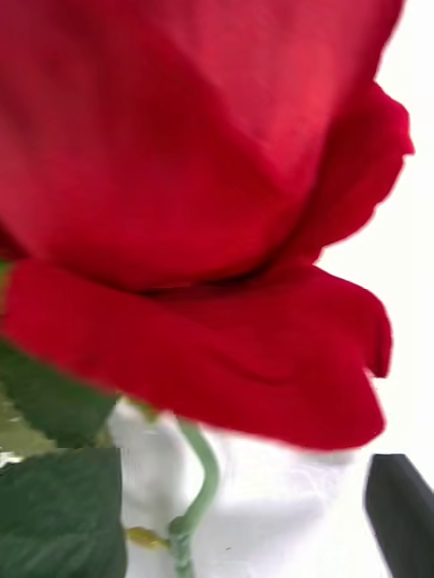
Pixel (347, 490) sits 11 cm from the camera.
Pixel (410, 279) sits 10 cm from the camera.
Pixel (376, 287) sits 10 cm from the camera.
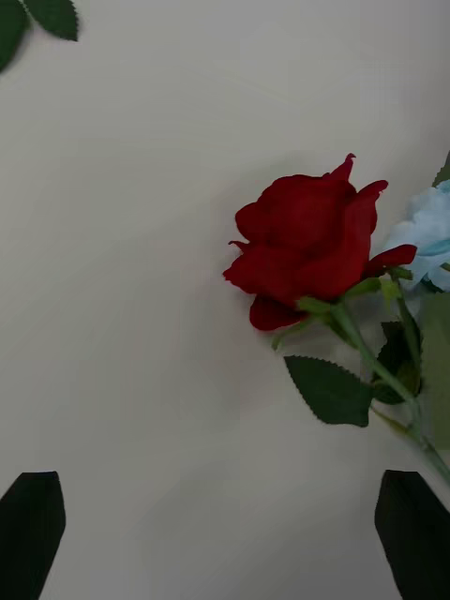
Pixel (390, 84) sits 28 cm from the camera.
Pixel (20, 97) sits 23 cm from the camera.
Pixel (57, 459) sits 18 cm from the camera.
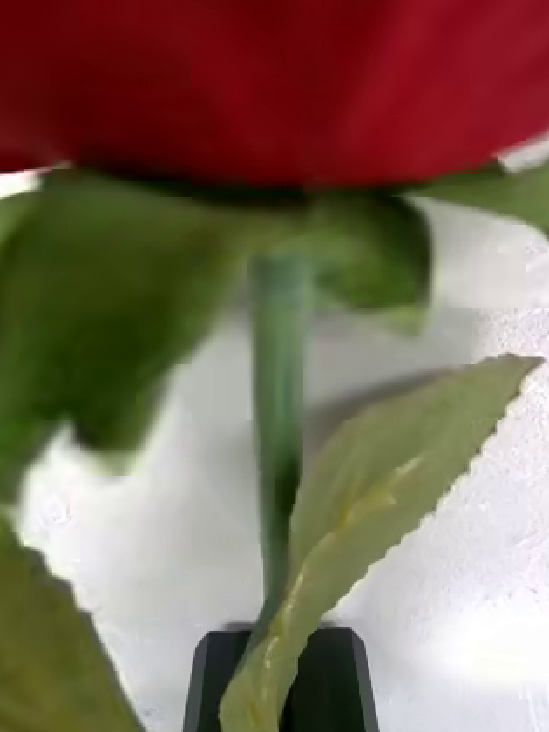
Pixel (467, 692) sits 10 cm from the camera.
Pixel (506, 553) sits 10 cm from the camera.
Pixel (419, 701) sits 11 cm from the camera.
